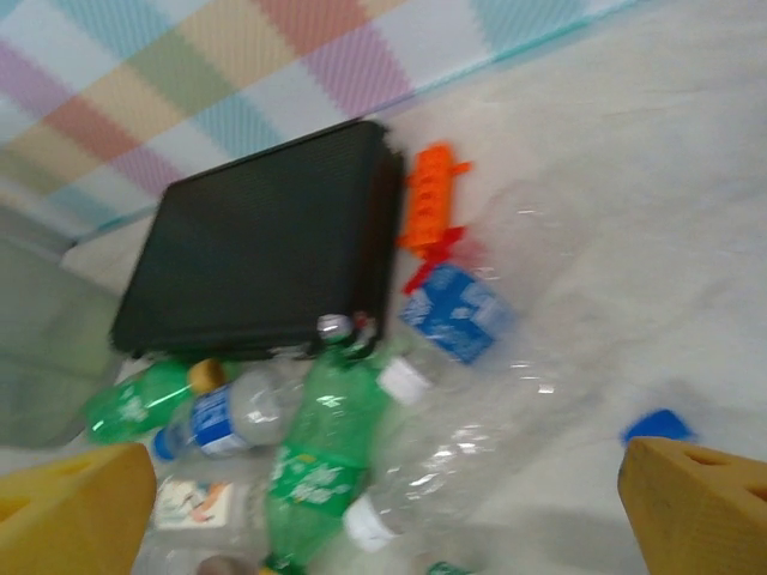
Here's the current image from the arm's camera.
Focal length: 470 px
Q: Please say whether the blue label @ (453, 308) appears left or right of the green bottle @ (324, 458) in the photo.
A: Right
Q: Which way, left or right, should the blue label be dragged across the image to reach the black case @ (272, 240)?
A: Left
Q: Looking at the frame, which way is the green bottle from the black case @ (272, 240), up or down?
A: Down
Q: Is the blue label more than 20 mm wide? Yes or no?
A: Yes
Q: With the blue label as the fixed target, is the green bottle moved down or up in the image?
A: Up
